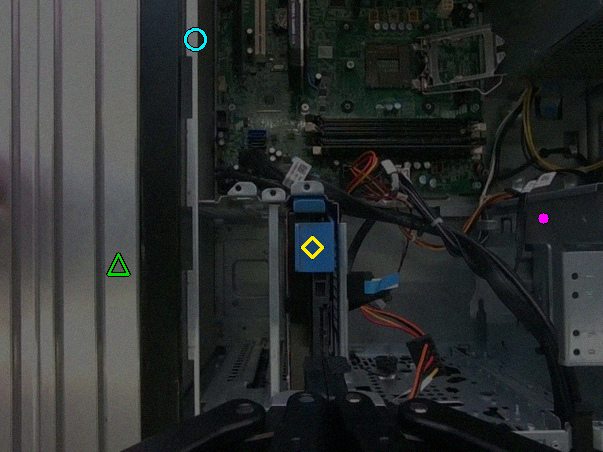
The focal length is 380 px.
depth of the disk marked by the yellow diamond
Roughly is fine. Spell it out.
Twenty centimetres
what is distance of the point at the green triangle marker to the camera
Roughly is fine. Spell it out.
Thirty-five centimetres
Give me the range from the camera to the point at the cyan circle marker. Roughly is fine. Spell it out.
Nineteen centimetres
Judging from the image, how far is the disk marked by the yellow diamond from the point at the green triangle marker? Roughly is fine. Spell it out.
Twenty-four centimetres
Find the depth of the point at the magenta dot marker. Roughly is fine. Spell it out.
Twenty-six centimetres
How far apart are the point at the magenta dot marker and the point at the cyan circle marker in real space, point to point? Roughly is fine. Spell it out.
Twenty-five centimetres
